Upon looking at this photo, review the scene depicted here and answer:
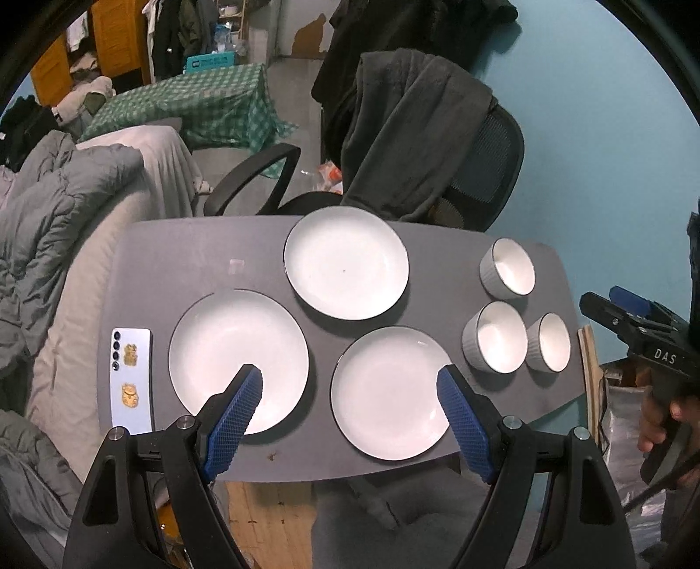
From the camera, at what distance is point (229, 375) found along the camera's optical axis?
29.9 centimetres

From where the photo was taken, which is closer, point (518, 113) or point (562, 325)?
point (562, 325)

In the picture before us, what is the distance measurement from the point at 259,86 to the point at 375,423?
151.2 centimetres

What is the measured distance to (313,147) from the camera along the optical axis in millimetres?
1376

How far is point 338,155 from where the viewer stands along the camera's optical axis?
593mm

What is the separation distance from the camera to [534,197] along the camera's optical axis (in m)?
0.600

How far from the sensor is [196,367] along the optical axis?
287mm

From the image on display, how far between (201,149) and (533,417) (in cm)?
175.0

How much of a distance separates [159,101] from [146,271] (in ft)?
4.120

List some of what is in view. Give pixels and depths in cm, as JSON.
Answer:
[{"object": "grey table", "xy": [175, 263], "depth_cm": 32.9}, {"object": "light blue phone", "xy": [132, 377], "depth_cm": 25.8}, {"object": "dark garment", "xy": [407, 131], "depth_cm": 48.3}]

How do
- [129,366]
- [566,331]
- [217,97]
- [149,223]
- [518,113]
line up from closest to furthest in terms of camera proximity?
[129,366], [149,223], [566,331], [518,113], [217,97]

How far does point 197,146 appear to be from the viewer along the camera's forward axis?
1.146m

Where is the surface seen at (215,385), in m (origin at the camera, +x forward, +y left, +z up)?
(0.290, 0.164, -0.109)

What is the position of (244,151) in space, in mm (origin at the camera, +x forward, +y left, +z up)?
(1236, 572, 786)

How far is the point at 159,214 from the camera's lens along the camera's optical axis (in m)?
0.741

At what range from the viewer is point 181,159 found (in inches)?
33.39

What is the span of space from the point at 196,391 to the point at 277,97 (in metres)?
2.007

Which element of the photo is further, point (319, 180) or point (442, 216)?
point (319, 180)
